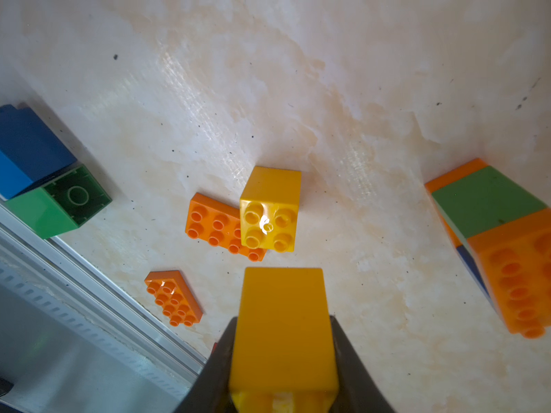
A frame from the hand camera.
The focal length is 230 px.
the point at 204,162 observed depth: 16 cm
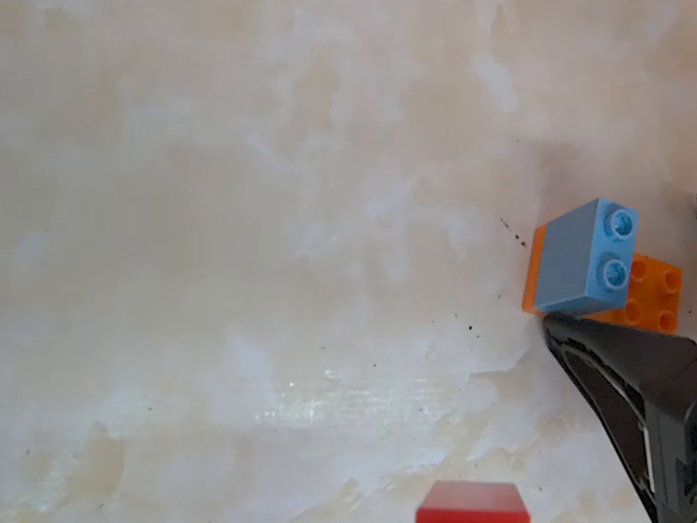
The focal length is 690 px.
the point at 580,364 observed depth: 23 cm
